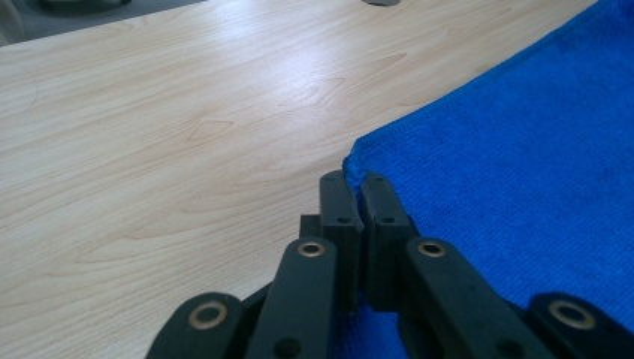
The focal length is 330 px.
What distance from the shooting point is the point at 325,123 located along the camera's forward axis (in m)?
0.230

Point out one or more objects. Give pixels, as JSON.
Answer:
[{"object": "blue cloth", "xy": [525, 171]}]

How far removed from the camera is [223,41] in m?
0.292

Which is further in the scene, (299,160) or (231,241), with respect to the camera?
(299,160)

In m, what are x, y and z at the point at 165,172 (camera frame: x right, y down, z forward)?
(-0.092, -0.004, 0.196)

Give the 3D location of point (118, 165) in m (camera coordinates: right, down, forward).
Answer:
(-0.122, -0.009, 0.198)

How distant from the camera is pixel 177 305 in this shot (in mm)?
149

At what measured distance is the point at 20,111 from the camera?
22.3 cm

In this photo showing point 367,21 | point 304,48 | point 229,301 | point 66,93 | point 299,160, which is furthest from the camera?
point 367,21

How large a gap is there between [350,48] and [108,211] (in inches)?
9.10

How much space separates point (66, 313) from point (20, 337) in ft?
0.056

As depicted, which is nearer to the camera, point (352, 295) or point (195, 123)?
point (352, 295)

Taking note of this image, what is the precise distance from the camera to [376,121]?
9.20 inches

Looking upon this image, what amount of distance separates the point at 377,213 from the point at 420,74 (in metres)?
0.228

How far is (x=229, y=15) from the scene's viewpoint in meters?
0.322

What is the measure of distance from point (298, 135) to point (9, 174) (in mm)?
173

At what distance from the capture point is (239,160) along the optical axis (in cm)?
20.5

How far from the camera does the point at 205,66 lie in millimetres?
266
